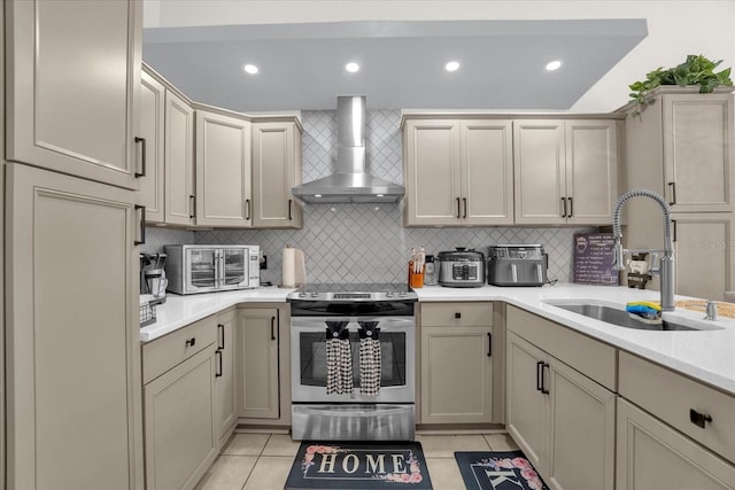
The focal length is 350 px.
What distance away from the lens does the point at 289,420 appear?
2268 millimetres

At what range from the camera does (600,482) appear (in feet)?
4.12

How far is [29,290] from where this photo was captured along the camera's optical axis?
84 cm

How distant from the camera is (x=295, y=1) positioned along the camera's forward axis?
9.76 ft

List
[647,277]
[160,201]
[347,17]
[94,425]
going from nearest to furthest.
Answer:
[94,425] < [160,201] < [647,277] < [347,17]

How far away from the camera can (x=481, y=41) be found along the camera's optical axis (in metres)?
2.06

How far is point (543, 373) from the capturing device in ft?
5.54

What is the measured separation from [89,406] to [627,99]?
13.0 feet

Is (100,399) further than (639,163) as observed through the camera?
No

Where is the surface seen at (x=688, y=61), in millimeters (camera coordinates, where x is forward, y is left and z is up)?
(2305, -2107, 1206)

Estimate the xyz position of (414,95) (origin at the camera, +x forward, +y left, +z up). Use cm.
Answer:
(274, -36, 117)

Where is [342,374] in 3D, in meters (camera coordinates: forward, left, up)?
(2.16, 0.15, -0.80)

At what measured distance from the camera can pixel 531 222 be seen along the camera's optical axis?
104 inches

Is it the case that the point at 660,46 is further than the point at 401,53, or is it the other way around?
the point at 660,46

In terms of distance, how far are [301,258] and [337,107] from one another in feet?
4.19

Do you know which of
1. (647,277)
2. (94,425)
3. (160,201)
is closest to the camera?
(94,425)

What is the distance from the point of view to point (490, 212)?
2.66 meters

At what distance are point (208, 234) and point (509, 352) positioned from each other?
97.8 inches

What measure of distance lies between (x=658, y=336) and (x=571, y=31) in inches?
69.0

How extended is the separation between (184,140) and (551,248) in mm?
2924

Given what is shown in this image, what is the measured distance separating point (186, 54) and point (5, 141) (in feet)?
5.58

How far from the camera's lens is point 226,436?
2100 mm
